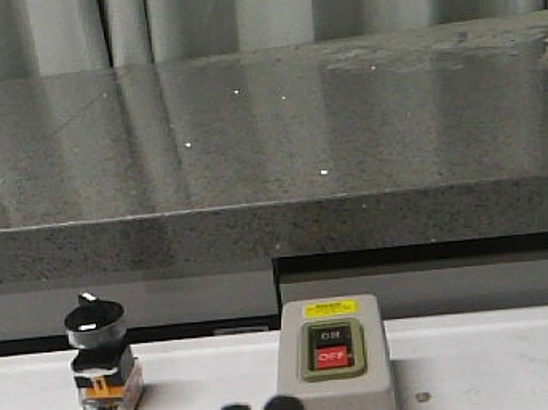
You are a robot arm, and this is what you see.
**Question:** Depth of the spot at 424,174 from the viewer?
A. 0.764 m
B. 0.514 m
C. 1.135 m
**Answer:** B

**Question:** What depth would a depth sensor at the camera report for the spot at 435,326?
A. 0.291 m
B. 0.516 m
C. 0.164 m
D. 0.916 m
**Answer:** B

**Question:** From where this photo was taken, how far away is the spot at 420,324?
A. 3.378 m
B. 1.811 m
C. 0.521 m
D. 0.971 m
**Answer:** C

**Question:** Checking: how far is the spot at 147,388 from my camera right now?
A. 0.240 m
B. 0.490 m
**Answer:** B

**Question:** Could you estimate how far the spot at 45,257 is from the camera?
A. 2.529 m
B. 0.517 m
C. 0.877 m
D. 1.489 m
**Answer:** B

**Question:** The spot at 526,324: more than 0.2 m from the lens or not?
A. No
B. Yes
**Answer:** B

